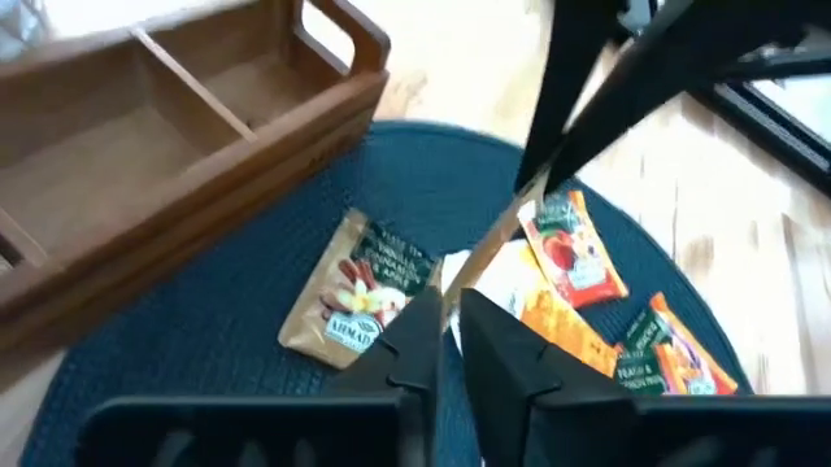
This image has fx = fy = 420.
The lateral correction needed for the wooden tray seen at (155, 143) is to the left.
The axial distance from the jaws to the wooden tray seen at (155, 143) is 98 millimetres.
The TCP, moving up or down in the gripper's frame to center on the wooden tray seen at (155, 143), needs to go 30 millimetres up.
